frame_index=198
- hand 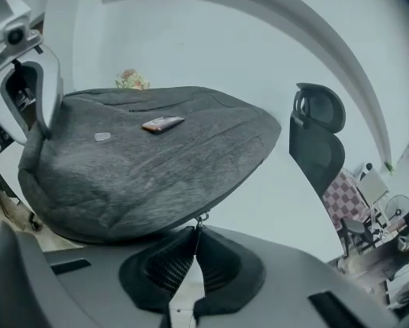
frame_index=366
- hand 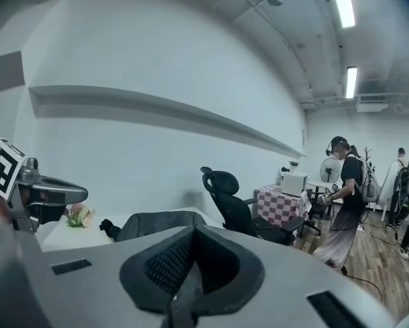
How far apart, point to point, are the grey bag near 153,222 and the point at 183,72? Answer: 984 mm
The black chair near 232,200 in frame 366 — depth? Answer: 627 mm
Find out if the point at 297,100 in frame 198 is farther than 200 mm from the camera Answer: Yes
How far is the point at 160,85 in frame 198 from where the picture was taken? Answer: 611 mm
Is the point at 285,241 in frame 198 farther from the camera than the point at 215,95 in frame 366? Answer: No
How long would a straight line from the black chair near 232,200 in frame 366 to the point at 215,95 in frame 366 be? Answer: 860 mm
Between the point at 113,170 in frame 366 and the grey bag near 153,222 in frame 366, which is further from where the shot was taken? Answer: The point at 113,170 in frame 366
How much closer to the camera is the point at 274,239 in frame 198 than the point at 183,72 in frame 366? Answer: 634 mm
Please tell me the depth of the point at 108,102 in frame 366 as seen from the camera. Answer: 606 mm
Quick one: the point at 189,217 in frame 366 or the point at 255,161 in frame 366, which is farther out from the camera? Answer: The point at 255,161 in frame 366
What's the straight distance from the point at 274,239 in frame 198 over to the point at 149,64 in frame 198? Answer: 885 mm
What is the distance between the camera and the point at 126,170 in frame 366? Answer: 711 mm
